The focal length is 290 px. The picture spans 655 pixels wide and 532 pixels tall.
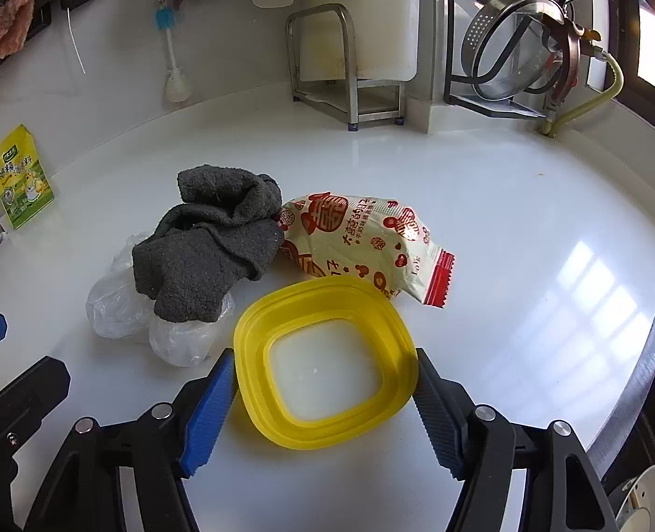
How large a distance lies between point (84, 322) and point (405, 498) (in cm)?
22.1

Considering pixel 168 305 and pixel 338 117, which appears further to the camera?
pixel 338 117

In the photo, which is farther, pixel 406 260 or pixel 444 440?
pixel 406 260

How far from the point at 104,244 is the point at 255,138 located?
221 millimetres

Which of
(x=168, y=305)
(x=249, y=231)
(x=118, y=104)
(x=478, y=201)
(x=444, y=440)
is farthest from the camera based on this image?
(x=118, y=104)

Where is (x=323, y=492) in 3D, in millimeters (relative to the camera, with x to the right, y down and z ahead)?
(-1, 88, 86)

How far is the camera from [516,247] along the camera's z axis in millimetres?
176

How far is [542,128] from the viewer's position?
0.37m

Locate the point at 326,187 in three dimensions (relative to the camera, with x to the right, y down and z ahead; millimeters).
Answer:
(0, -65, 233)

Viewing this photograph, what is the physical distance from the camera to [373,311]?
0.13 m

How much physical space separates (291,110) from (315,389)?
43.1 centimetres

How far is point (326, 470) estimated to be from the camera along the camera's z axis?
0.306 ft

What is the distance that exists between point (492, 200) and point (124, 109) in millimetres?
545

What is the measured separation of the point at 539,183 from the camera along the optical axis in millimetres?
246

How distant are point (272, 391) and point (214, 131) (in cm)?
40.3

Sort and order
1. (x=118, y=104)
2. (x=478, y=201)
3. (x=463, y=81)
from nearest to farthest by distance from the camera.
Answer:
(x=478, y=201) < (x=463, y=81) < (x=118, y=104)

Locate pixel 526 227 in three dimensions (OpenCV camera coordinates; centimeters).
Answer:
(16.1, -3.4, 19.2)

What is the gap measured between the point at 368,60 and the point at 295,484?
13.63 inches

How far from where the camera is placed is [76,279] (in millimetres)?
179

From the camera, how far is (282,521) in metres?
0.08

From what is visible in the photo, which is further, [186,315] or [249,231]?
[249,231]

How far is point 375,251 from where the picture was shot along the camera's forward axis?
12.2cm

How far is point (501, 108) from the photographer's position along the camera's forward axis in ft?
0.88
